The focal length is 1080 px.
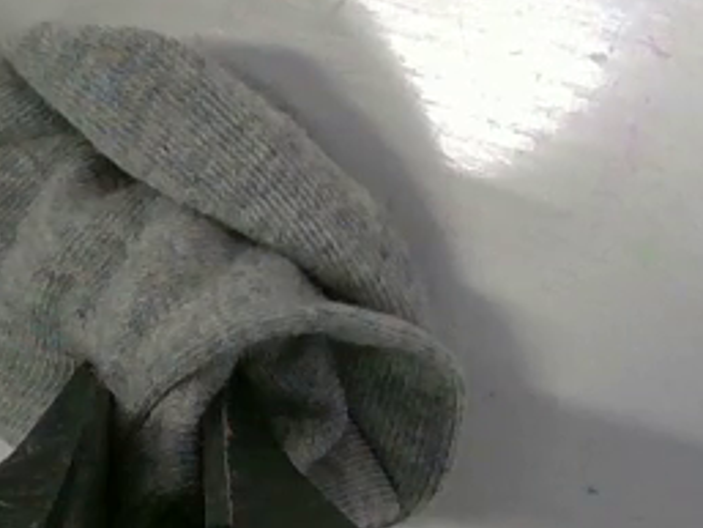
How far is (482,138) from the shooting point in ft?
0.463

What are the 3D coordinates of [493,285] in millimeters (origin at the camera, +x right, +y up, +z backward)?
(18, -3, -147)

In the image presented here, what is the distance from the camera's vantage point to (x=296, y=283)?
0.130 metres

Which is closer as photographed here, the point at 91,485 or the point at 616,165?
the point at 91,485

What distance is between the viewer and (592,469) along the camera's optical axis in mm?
149

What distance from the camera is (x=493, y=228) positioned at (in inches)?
5.68

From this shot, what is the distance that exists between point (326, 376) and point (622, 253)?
0.039 m

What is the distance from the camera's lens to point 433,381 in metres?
0.137

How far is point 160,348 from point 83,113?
0.109 feet

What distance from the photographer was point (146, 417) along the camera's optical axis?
0.124 meters

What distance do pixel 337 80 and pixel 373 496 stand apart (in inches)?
2.23

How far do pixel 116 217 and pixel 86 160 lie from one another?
11 millimetres

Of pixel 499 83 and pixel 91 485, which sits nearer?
pixel 91 485

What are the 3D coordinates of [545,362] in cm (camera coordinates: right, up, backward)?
(2.5, -1.3, -14.7)

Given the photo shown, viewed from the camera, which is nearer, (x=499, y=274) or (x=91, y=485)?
(x=91, y=485)

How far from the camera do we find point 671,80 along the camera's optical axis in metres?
0.129

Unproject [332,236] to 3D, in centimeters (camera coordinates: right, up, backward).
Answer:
(-0.3, 0.3, -13.3)

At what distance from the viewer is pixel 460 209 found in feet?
0.478

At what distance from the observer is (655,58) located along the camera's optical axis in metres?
0.129

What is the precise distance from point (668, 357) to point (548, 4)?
0.046 m
